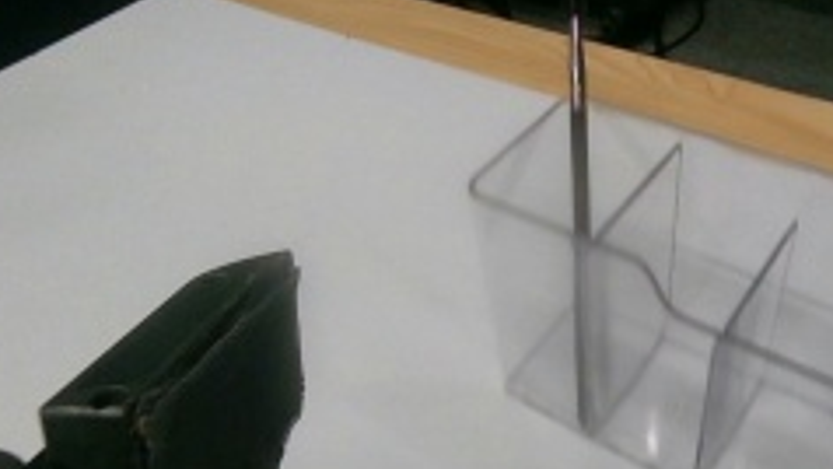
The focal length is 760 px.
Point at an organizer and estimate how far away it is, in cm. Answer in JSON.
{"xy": [750, 306], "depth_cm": 22.2}
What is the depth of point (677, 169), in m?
0.25
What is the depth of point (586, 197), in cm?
24.9
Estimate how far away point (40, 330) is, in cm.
34.5
